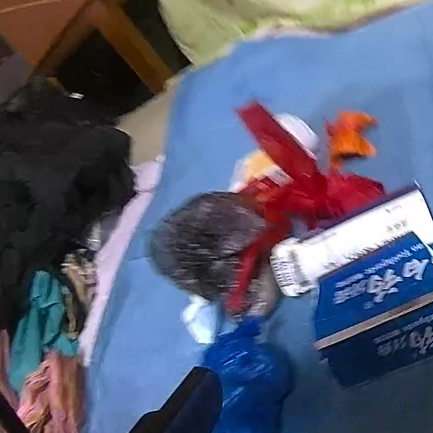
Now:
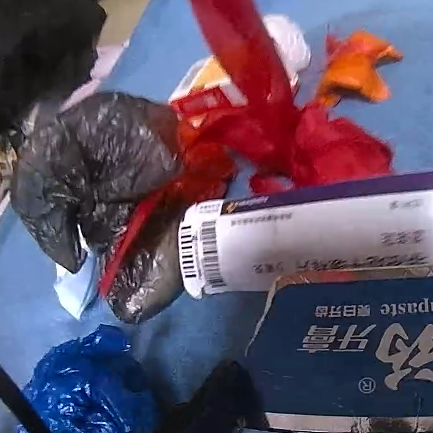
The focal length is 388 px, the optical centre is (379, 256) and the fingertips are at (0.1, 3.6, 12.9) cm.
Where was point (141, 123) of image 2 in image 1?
[237, 205]
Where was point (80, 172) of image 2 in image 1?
[201, 244]
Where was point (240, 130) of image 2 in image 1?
[291, 197]
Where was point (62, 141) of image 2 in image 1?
[180, 229]
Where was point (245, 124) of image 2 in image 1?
[293, 193]
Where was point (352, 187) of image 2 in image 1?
[364, 210]
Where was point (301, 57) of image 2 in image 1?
[312, 141]
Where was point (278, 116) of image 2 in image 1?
[313, 183]
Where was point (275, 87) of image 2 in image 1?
[307, 167]
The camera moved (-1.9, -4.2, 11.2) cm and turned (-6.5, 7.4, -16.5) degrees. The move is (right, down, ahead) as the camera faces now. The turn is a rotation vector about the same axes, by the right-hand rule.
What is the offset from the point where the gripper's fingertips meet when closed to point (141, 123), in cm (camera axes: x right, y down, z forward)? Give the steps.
In image 1: (237, 205)
Lens distortion: too large to triangulate
Depth ≈ 15.2 cm
Right of the camera ≈ -11.4 cm
Down from the camera ≈ -6.4 cm
Offset = (right, down, depth) − fingertips = (-11.4, -6.4, 15.2) − (0.1, 3.6, 12.9) = (-11.5, -10.0, 2.3) cm
Between the fingers? no
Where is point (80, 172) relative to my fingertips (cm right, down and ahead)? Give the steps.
In image 1: (201, 244)
Lens distortion: too large to triangulate
Depth ≈ 15.7 cm
Right of the camera ≈ -15.9 cm
Down from the camera ≈ -4.4 cm
Offset = (right, down, depth) − fingertips = (-15.9, -4.4, 15.7) − (0.1, 3.6, 12.9) = (-16.0, -8.0, 2.8) cm
Between the fingers? no
